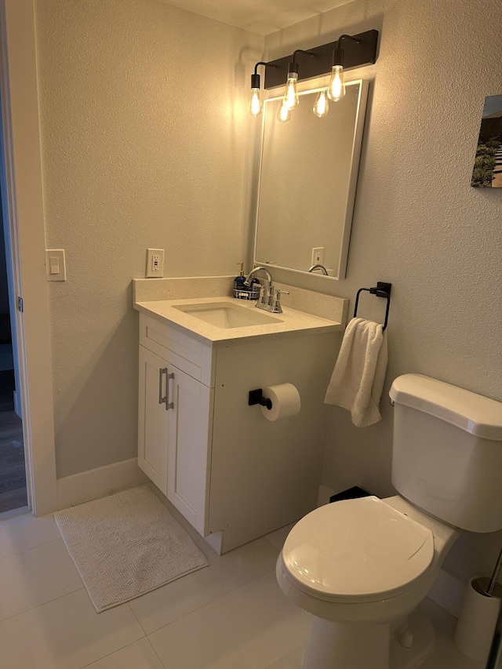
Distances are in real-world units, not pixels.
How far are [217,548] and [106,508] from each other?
0.57m

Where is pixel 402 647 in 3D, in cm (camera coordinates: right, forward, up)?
(49, 152, -102)

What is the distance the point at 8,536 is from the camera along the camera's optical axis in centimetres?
192

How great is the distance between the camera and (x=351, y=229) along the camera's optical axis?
1910 millimetres

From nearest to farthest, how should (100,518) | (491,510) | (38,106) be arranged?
(491,510), (38,106), (100,518)

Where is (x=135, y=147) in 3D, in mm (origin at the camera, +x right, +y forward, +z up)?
(-485, 1966, 786)

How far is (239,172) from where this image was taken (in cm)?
229

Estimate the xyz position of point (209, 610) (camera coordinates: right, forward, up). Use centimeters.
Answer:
(-15, 164, -97)

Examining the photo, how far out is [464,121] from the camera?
1.49m

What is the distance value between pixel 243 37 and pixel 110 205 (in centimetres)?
100

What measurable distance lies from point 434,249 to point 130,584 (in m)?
1.62

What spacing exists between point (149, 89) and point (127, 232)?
59 cm

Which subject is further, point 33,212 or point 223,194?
point 223,194

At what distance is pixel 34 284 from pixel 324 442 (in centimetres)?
141

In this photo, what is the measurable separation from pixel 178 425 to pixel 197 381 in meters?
0.27

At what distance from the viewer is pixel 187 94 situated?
6.70ft

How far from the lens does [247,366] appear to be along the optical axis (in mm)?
1750

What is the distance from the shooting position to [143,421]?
86.6 inches

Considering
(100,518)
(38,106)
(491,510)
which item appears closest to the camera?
(491,510)

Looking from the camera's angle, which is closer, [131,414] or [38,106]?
[38,106]

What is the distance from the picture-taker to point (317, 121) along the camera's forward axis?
6.49 ft

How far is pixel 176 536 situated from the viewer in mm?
1980

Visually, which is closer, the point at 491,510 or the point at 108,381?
the point at 491,510
